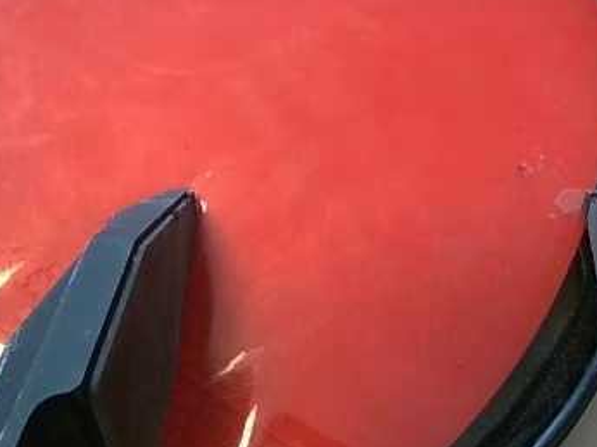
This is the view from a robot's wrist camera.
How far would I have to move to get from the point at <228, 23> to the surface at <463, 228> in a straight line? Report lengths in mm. About 61 mm
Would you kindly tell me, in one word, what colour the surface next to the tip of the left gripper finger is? Red
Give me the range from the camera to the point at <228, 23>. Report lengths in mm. About 133 mm
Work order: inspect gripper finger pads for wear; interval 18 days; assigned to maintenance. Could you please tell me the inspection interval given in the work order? 18 days
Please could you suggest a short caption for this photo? Dark gripper fingers at a red surface
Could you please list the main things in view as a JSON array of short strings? ["red surface", "dark gripper finger on the left", "dark curved edge at the lower right", "part of a dark gripper finger at the right edge"]
